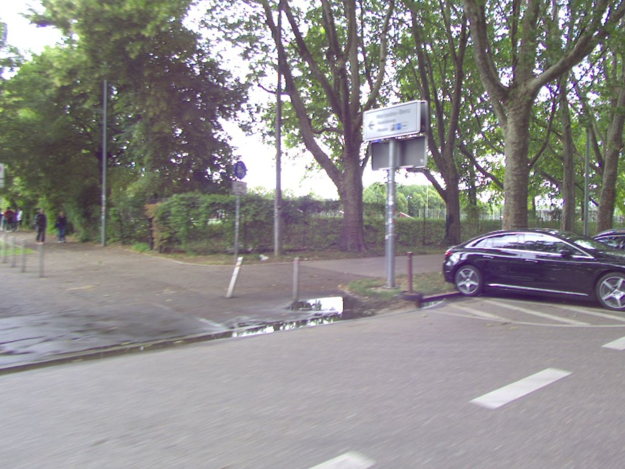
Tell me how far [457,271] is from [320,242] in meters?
9.51

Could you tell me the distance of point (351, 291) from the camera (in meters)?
11.0

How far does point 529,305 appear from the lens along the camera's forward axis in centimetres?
918

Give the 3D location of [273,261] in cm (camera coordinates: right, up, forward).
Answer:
(-128, -86, 1619)

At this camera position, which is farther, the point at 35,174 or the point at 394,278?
the point at 35,174

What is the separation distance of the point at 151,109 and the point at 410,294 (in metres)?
12.6

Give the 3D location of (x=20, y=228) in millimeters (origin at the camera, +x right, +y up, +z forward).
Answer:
(-22160, 480, 37271)

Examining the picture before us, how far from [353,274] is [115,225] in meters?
14.3

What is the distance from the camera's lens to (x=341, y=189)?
19.8 metres

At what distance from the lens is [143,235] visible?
22.6 meters

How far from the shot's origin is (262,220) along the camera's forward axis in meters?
18.0

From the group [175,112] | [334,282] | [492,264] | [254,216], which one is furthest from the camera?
[175,112]

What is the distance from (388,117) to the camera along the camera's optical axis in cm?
1122

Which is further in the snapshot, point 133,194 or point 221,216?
point 133,194

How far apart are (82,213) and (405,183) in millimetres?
17783

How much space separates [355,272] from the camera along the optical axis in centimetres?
1367

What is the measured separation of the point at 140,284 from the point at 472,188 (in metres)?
34.1

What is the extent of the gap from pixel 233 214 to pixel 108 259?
437 cm

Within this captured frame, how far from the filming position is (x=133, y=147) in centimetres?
1998

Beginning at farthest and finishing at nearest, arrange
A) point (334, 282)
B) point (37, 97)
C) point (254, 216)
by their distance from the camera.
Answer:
1. point (37, 97)
2. point (254, 216)
3. point (334, 282)

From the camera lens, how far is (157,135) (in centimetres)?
1985

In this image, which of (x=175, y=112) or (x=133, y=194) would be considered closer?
(x=175, y=112)

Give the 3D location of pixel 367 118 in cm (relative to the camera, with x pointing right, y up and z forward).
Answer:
(136, 276, 1173)
